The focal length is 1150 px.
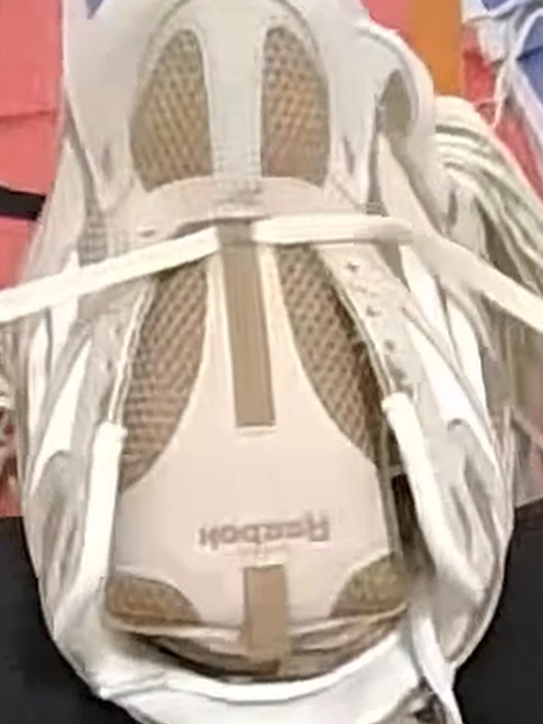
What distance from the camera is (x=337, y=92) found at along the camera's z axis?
0.345 m

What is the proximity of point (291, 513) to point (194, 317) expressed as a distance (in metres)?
0.061

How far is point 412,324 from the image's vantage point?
333mm

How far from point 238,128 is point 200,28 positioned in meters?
0.030

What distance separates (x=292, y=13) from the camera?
33.3cm

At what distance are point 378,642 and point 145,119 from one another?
16.7cm

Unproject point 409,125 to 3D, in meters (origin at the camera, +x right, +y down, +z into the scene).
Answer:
(0.056, -0.097, 0.473)

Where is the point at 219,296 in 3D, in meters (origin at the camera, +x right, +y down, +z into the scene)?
(-0.015, -0.018, 0.324)

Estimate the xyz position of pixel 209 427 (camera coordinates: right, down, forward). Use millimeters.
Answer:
(-17, 18, 312)

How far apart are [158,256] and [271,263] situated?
0.105ft

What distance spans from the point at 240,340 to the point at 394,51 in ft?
0.656

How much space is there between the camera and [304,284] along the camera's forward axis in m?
0.327

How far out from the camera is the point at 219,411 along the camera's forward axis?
1.027 ft

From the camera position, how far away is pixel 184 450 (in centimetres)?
31.0

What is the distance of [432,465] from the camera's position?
30.1cm

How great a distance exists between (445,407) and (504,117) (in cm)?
81.1

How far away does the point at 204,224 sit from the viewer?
13.00 inches

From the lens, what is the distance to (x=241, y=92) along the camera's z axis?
12.95 inches
